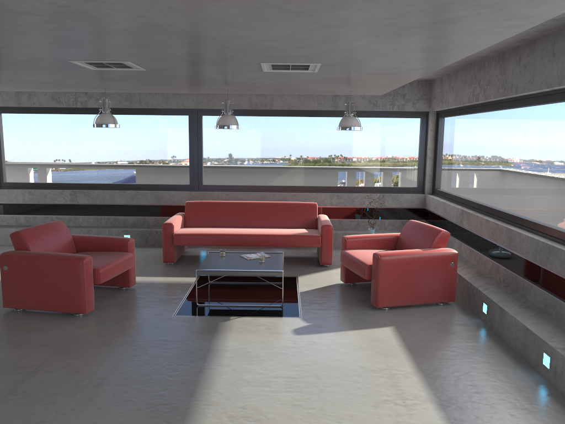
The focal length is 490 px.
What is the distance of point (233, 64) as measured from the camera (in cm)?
465

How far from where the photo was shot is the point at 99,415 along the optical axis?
3450mm

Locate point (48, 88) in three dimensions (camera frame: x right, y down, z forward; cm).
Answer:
(-346, -183, 725)

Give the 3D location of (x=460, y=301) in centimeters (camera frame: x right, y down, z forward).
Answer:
(218, 110, 599)

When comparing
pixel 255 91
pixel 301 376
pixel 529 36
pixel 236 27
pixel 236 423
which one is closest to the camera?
pixel 236 27

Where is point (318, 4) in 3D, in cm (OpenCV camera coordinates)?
(19, -108, 255)

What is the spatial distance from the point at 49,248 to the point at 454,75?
6193mm

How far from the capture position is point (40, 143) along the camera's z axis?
901 centimetres

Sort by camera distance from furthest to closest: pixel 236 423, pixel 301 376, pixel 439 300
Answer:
pixel 439 300, pixel 301 376, pixel 236 423

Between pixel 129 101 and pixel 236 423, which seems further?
pixel 129 101

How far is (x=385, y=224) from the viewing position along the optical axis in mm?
9039

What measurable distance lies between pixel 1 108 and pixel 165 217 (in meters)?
3.52

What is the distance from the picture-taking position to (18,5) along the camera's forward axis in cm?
264

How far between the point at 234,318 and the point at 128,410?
6.35ft

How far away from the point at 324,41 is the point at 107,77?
328 cm

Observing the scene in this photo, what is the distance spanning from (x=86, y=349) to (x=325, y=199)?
537 centimetres

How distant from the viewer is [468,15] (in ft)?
8.96

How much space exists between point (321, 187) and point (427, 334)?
4.48 metres

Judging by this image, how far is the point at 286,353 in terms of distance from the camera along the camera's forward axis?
14.8 ft

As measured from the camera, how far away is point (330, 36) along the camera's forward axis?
132 inches

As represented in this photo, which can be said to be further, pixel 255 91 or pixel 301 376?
pixel 255 91

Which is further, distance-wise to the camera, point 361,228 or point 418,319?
point 361,228

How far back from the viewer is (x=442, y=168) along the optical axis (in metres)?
8.58
